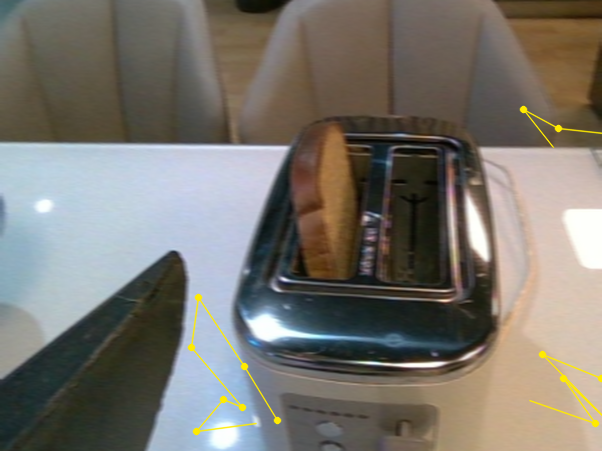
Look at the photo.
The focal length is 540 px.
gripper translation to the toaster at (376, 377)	1mm to the left, then 159mm down, then 99mm forward.
